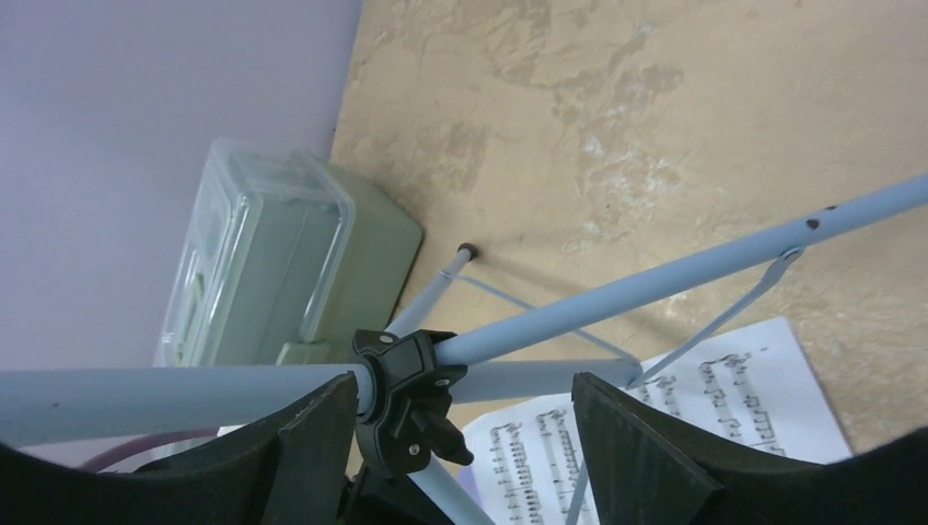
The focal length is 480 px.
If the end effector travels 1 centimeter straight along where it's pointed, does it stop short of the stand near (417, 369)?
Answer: Yes
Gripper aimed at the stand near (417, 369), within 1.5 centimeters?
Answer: No
